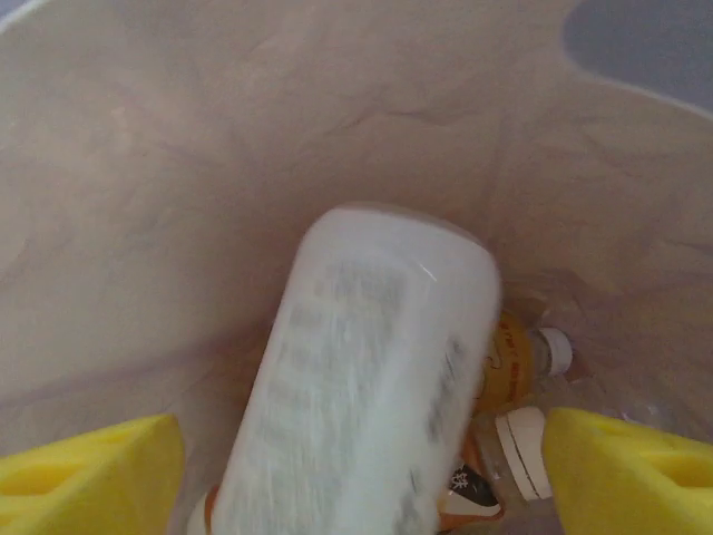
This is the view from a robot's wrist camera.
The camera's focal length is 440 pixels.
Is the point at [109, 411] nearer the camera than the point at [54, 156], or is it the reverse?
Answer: the point at [54, 156]
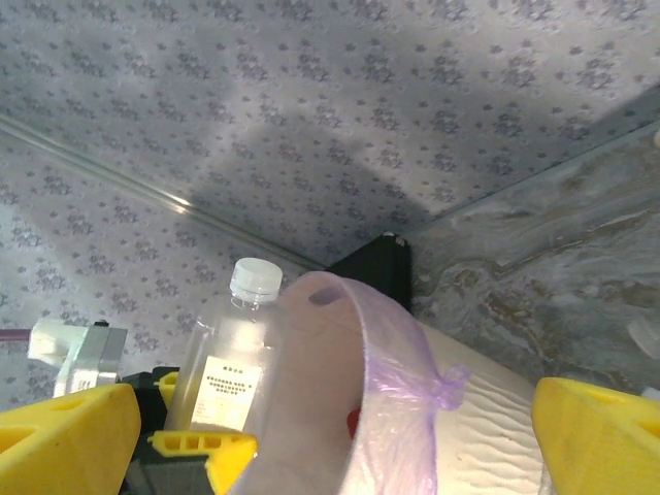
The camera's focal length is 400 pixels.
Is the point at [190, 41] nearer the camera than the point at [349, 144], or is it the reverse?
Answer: the point at [190, 41]
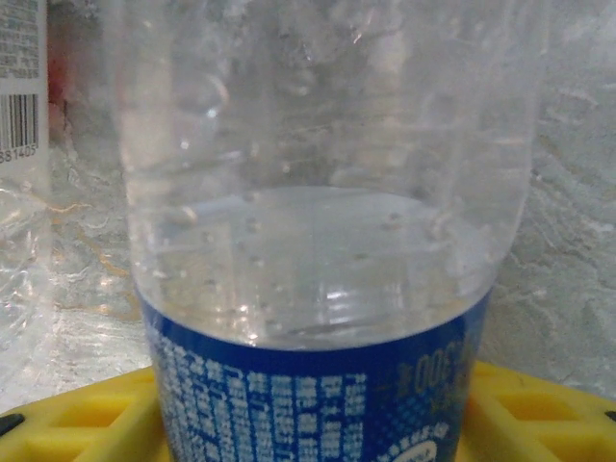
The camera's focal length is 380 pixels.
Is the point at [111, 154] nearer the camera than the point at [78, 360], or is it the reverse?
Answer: the point at [111, 154]
